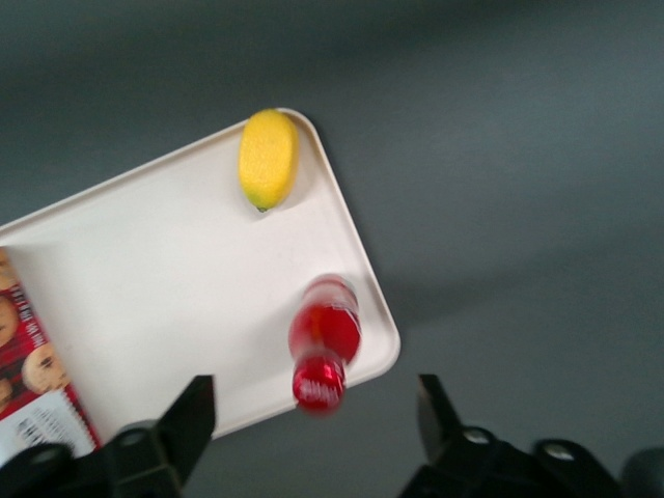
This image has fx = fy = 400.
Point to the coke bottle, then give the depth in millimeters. (325, 348), 237 millimetres
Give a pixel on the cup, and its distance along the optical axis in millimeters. I don't see the cup anywhere in the frame.
